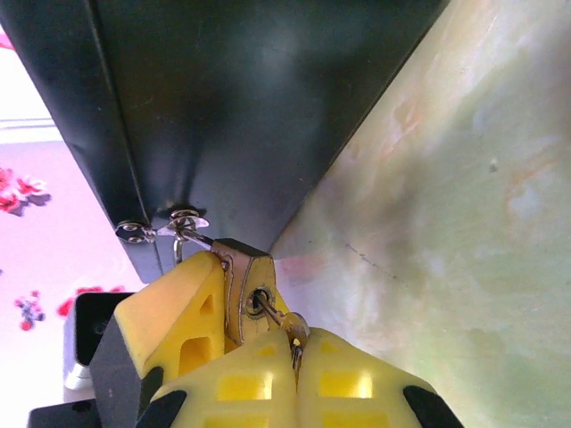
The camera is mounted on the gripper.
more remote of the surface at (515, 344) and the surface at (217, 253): The surface at (217, 253)
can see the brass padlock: Y
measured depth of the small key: 3.5 inches
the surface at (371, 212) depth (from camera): 4.8 inches
